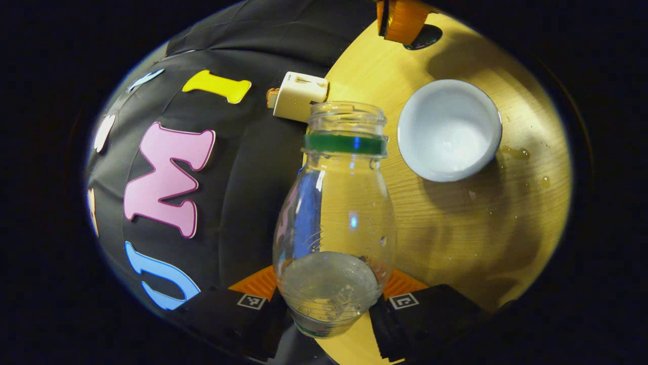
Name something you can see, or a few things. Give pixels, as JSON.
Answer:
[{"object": "clear water bottle", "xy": [334, 218]}, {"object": "open white teacup", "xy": [449, 129]}]

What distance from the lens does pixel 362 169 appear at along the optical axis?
7.2 cm

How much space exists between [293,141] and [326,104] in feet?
1.732

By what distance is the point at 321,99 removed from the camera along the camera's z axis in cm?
48.4

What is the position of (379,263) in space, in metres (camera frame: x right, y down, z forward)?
(0.028, 0.045, 0.070)

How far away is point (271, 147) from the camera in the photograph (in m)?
0.518

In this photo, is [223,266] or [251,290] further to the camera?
[223,266]

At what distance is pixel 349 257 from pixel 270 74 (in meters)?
0.698

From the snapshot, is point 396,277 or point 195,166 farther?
point 195,166

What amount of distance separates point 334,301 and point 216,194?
1.493 feet

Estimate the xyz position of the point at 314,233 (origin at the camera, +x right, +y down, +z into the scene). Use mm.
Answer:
(-5, 25, 69)

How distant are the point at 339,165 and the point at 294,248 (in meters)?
0.049

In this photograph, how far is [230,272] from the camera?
1.136ft

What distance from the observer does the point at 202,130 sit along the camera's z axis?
0.410 meters

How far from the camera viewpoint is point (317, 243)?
0.225ft

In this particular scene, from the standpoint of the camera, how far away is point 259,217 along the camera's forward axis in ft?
1.454

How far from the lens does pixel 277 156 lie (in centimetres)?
52.2

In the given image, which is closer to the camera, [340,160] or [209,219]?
[340,160]
